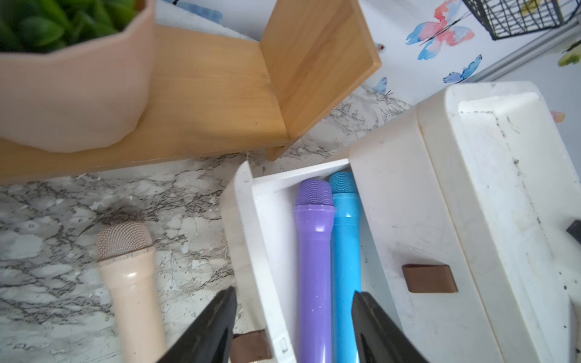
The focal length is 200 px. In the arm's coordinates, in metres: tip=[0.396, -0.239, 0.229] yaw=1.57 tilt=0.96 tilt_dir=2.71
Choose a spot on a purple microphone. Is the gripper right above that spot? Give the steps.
Purple microphone: pixel (315, 209)
Going straight down, the gripper lands at: (211, 281)
Gap right in the image ≈ 0.075 m
Gap up in the image ≈ 0.069 m
Image right, in the arm's axes = (cos(yaw), sin(yaw)) = (cos(1.57), sin(1.57)) = (0.001, 1.000)
Image up, in the arm's axes = (-sin(yaw), cos(yaw)) = (-1.000, 0.001)
Move = gap right * image right + gap up * image up = 0.075 * (0.001, 1.000) + 0.069 * (-1.000, 0.001) = (-0.069, 0.075) m
Goal = tip + move = (0.396, -0.239) + (-0.069, 0.075) = (0.327, -0.164) m
Length of the move = sqrt((-0.069)^2 + 0.075^2) = 0.102 m
Lined up (within 0.02 m)? 0.102 >= 0.02, so no
